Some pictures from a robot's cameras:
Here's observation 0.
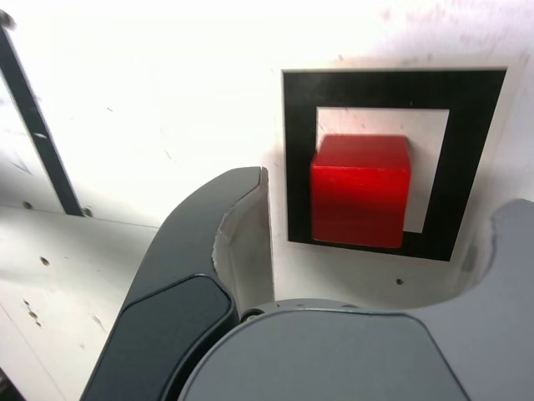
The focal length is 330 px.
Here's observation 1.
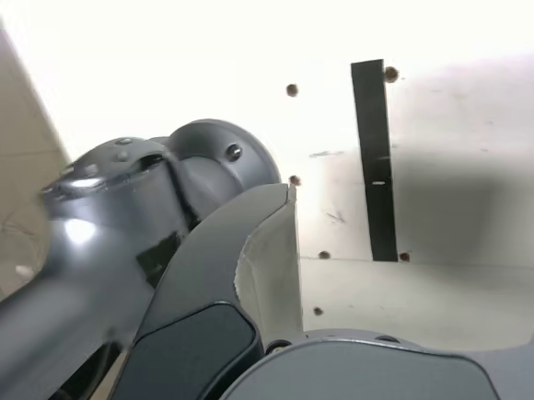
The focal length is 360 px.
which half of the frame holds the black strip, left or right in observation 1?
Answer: right
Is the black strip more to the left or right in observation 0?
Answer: left
